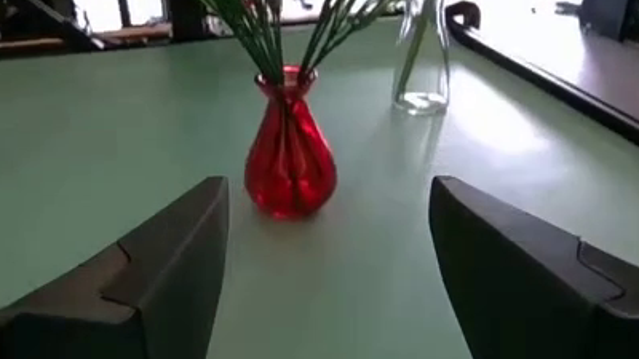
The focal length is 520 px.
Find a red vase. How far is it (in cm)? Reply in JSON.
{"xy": [289, 161], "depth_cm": 35.9}
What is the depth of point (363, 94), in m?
0.552
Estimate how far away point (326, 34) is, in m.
0.317
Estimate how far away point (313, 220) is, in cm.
35.9
